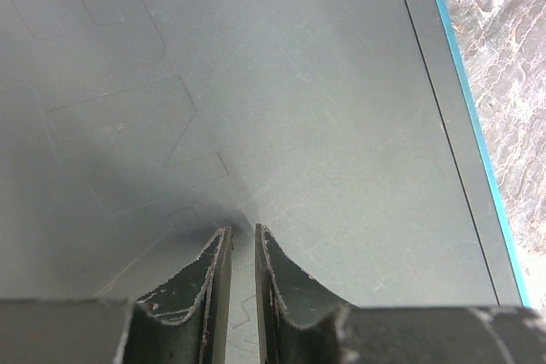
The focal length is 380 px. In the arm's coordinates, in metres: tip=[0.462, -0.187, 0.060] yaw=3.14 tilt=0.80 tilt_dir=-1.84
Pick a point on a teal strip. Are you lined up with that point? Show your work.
Teal strip: pixel (441, 1)
Where the gripper would land, going straight down: (237, 231)
Error right in the image ≈ 0.095 m
Error up in the image ≈ 0.100 m
Image right, in the arm's axes = (cos(yaw), sin(yaw)) = (cos(3.14), sin(3.14)) = (-1.000, 0.002)
Image up, in the arm's axes = (-sin(yaw), cos(yaw)) = (-0.002, -1.000)
Move = error right × image right + error up × image up = 0.095 × (-1.000, 0.002) + 0.100 × (-0.002, -1.000) = (-0.095, -0.100) m
Goal = tip + move = (0.462, -0.187) + (-0.095, -0.100) = (0.367, -0.287) m
Distance to move = √((-0.095)² + (-0.100)²) = 0.138 m
Lined up (within 0.02 m)? 0.138 ≥ 0.02, so no
